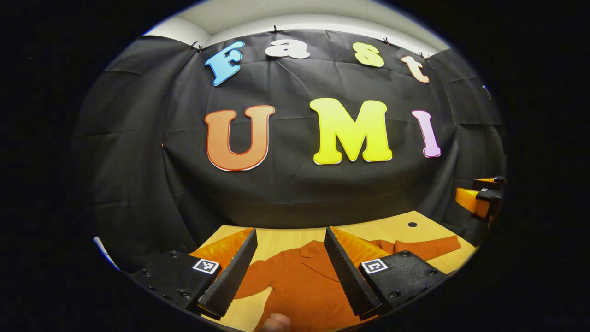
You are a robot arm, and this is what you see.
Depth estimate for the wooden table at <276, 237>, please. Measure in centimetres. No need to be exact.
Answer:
Approximately 55 cm.
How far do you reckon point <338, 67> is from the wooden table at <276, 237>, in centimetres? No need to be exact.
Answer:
Approximately 93 cm.
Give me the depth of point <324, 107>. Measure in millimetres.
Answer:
Approximately 532 mm.
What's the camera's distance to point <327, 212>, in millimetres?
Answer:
Approximately 579 mm.
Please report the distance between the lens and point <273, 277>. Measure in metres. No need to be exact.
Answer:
Approximately 0.32 m.
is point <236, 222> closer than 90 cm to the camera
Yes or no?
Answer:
Yes.
